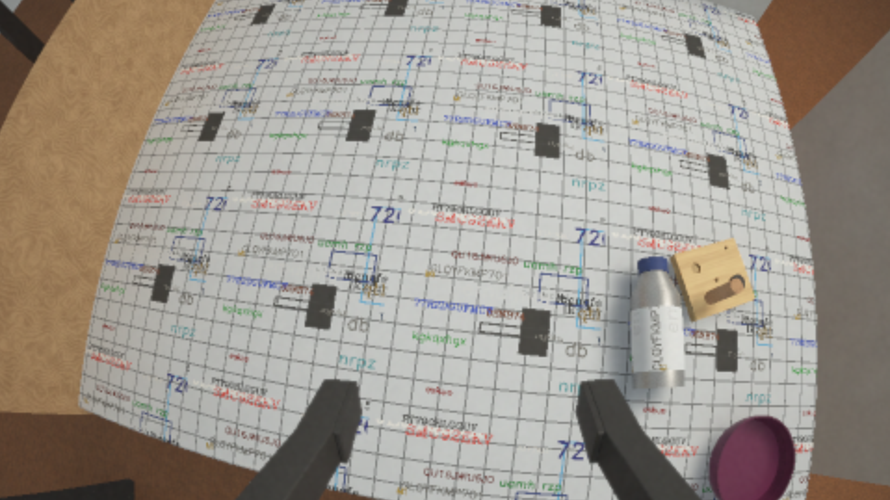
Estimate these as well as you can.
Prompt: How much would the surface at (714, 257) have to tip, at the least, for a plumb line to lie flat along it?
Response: 90°.

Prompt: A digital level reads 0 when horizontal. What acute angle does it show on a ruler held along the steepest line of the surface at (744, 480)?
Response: 0°.

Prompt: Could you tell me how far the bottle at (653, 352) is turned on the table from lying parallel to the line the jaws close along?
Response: 89°.

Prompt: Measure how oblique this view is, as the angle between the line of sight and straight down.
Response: 19°.

